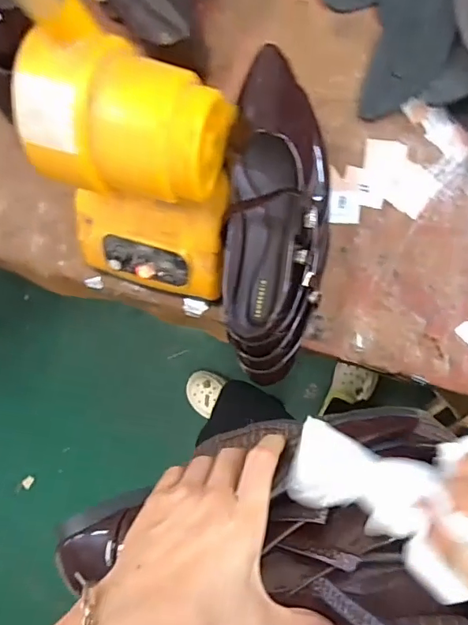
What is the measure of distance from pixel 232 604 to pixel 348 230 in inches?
18.09

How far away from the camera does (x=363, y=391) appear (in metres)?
1.172

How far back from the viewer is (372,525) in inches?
10.37

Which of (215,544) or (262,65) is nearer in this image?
(215,544)

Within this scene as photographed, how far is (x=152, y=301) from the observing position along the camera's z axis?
24.92 inches

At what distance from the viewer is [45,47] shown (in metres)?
0.440

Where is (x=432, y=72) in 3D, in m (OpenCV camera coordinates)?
(0.221, -0.255, 0.555)

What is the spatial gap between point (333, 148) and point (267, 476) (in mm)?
440

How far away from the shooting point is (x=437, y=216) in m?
0.572

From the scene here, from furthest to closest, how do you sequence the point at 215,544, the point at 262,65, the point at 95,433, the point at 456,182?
the point at 95,433 → the point at 456,182 → the point at 262,65 → the point at 215,544

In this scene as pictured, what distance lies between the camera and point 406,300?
0.579 metres

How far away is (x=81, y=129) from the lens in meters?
0.442

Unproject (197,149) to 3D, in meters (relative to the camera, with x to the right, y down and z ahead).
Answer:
(-0.025, -0.130, 0.446)

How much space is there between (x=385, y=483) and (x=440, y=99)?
453 mm

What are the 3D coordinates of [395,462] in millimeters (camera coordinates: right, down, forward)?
(107, 100, 296)

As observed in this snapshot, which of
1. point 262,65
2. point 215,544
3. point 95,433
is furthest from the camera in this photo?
point 95,433

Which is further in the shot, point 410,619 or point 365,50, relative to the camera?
point 365,50

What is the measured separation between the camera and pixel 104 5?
61.1cm

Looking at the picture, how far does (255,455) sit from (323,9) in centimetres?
53.9

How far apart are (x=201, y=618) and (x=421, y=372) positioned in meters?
0.431

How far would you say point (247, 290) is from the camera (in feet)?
1.717

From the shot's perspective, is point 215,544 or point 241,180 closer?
point 215,544

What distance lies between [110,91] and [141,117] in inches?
1.10
